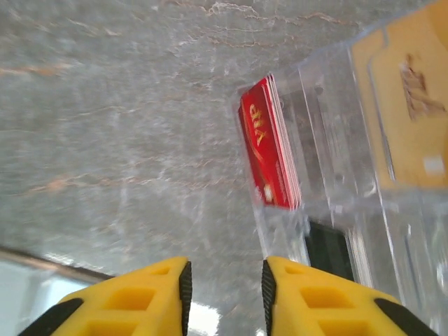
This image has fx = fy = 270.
jaw tips to the tan-orange card at pixel (402, 104) forward along the approach axis	7.3 centimeters.
camera range to the black card at pixel (329, 248)	17.2 centimeters.
pre-approach end effector alignment for the tan-orange card at pixel (402, 104)	Right 9.2 centimeters and up 3.9 centimeters.
L/R offset from the jaws to the black card at pixel (329, 248)	Right 6.4 centimeters.
